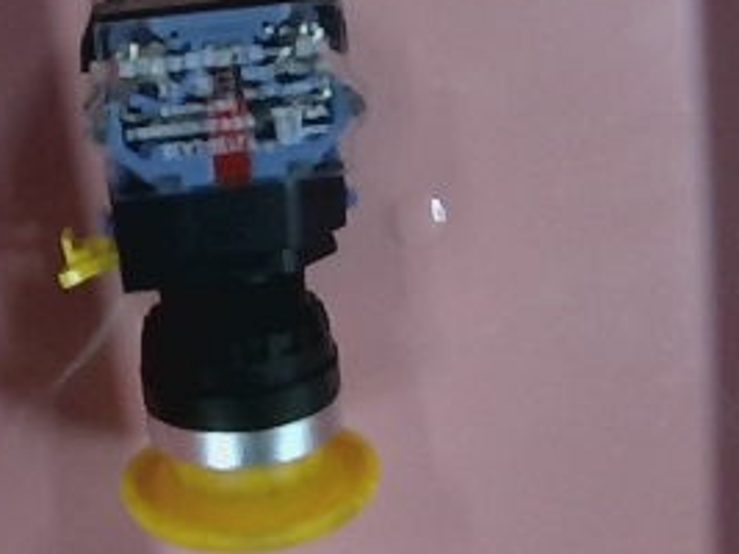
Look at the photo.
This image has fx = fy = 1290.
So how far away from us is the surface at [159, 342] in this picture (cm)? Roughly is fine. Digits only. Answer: 18
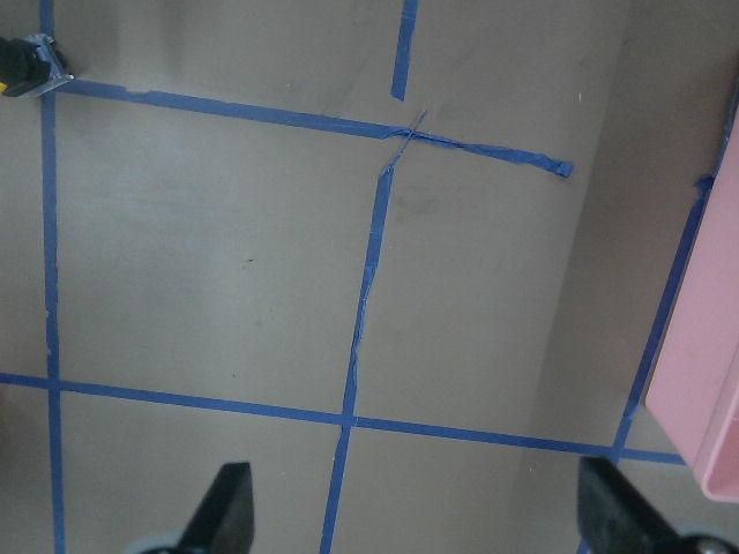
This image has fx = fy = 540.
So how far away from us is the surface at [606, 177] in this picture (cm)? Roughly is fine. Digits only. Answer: 39
